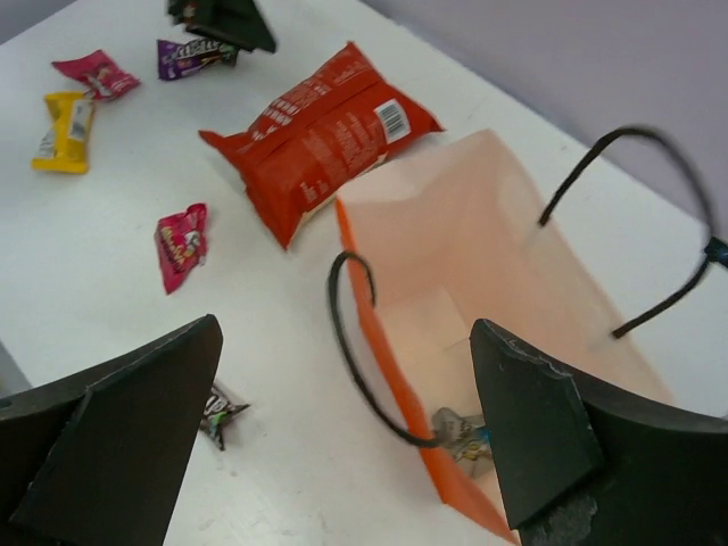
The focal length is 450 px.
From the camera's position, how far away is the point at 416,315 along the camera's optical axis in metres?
0.512

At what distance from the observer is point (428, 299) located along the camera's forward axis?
0.520 meters

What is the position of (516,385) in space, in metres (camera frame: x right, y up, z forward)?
(0.037, -0.026, 0.108)

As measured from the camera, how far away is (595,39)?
1.640 ft

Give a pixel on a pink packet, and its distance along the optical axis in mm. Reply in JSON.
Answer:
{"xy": [101, 74], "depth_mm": 662}

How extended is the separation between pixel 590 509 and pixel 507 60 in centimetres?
65.5

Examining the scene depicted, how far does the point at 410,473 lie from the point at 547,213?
30.9cm

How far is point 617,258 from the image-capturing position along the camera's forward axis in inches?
21.00

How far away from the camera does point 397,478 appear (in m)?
0.448

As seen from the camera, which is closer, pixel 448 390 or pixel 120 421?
pixel 120 421

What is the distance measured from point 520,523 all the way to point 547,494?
0.021m

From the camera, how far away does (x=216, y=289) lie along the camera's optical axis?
1.758ft

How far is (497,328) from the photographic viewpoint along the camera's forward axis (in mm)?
135

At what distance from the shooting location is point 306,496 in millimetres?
445

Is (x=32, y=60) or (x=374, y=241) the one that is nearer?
(x=374, y=241)

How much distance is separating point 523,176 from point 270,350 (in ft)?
1.122

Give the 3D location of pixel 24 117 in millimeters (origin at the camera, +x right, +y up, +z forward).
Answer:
(-505, 241, 654)

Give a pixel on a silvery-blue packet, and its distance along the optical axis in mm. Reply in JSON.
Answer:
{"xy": [462, 436], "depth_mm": 451}

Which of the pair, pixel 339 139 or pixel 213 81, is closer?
pixel 339 139
